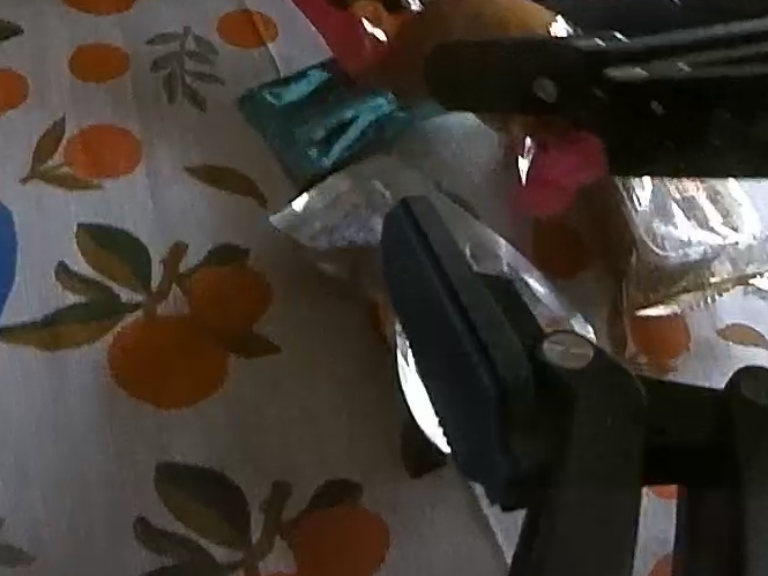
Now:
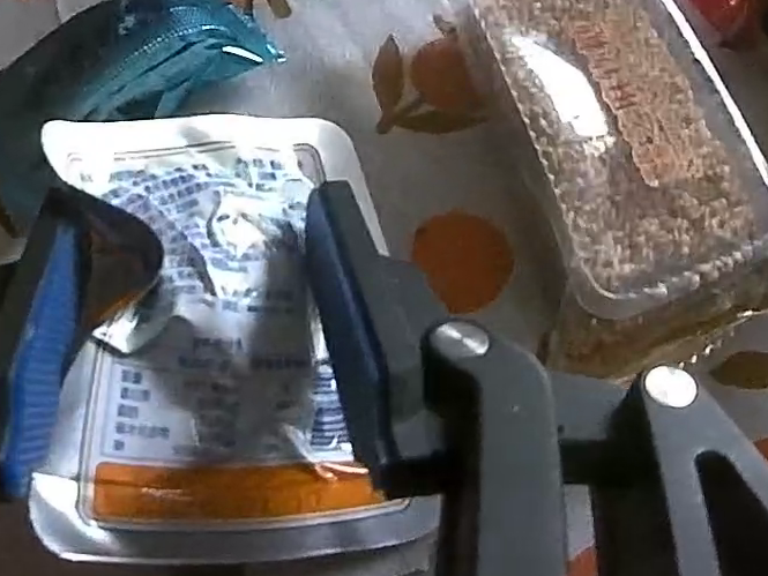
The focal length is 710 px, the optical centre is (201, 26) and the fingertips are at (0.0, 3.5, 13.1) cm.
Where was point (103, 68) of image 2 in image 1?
[335, 102]
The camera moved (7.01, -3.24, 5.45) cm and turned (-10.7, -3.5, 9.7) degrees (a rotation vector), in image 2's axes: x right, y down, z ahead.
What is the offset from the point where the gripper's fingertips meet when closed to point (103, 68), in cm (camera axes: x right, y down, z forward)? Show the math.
Match in image 1: (335, 102)
Lens distortion: small
Without the rotation = (335, 102) rotated by (10.7, 3.5, -9.7) degrees = (380, -58)
Disparity in x = 380 − 103 = 277 px
Pixels from centre = 380 − 201 = 179 px
Depth = (focal length × move right − pixels from centre × move ahead) ÷ disparity = (710 × 7.01 − 179 × 5.45) ÷ 277 = (4977.1 − 975.55) ÷ 277 = 4001.55 ÷ 277 = 14.4 cm
Right of the camera = (x − centre x) × depth ÷ focal length = (103 − 201) × 14.4 ÷ 710 = -2.0 cm
Down from the camera = (y − centre y) × depth ÷ focal length = (68 − 26) × 14.4 ÷ 710 = 0.9 cm
From the fingertips = (right, down, depth) − fingertips = (-2.0, 0.9, 14.4) − (0.0, 3.5, 13.1) = (-2.0, -2.6, 1.3) cm
Would closing now pinch that exact spot? no
